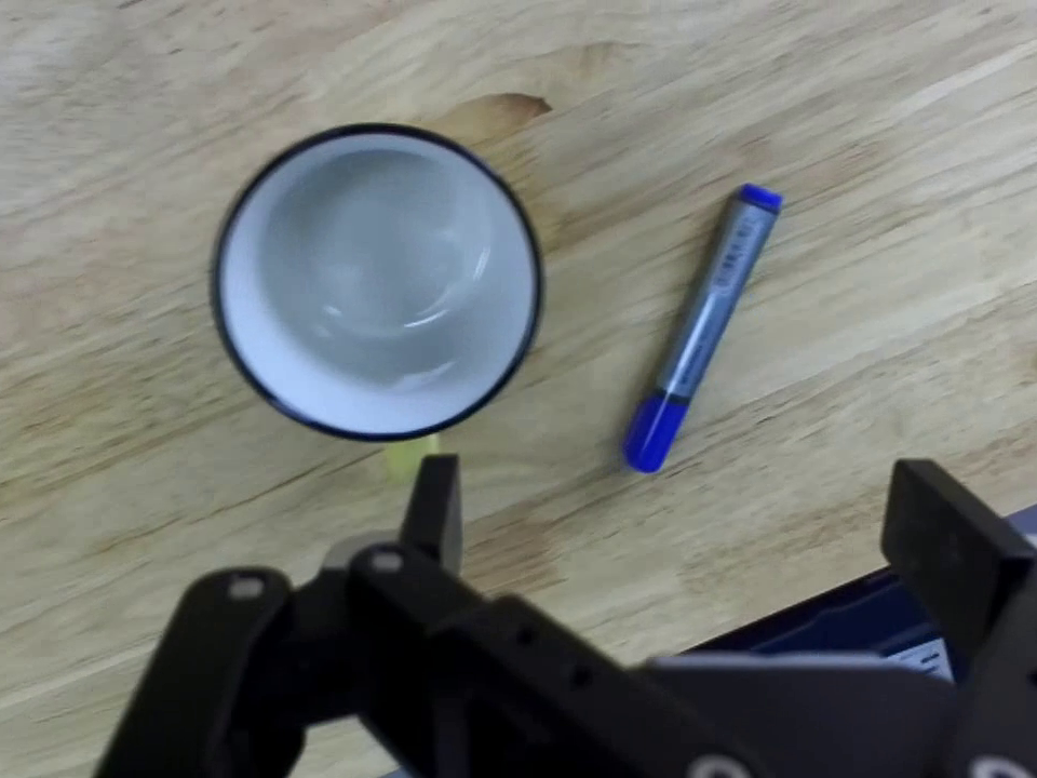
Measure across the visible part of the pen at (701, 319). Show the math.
Actual size ≈ 12.8 cm
Endpoints: (632, 468), (762, 188)
Size in the image = √((762 - 632)² + (468 - 188)²) = 309 px
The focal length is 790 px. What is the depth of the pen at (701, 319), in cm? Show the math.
Distance from the camera = focal length × actual size / size in the image = 790 × 12.8 / 309 = 32.7 cm
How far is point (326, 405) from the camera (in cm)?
25.2
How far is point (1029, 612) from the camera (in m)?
0.10
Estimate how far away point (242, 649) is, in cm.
9.5
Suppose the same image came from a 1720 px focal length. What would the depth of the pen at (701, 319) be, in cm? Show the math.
Distance from the camera = focal length × actual size / size in the image = 1720 × 12.8 / 309 = 71.2 cm
